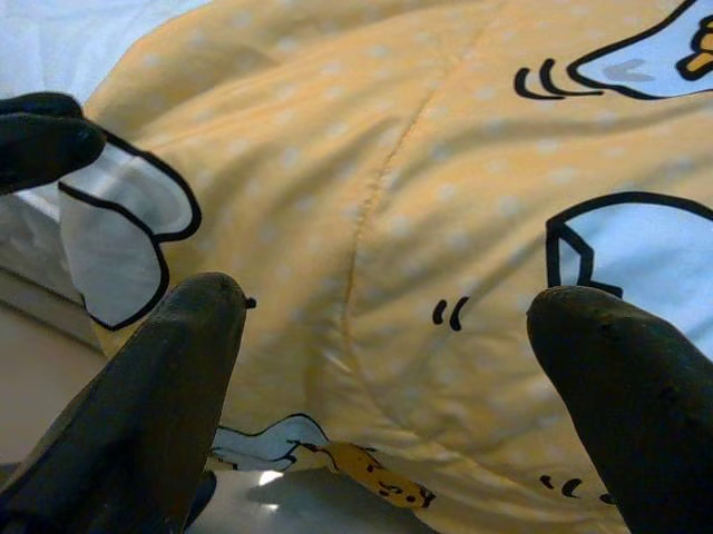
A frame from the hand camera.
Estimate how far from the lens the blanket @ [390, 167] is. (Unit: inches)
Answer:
About 10in from the camera.
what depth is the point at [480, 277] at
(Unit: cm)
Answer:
23cm, roughly.
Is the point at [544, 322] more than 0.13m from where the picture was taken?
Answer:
no
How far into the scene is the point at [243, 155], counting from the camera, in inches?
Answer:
10in or so.
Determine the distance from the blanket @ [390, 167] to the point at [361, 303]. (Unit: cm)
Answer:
Roughly 8cm.
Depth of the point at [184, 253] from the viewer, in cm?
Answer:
It's about 28cm away.
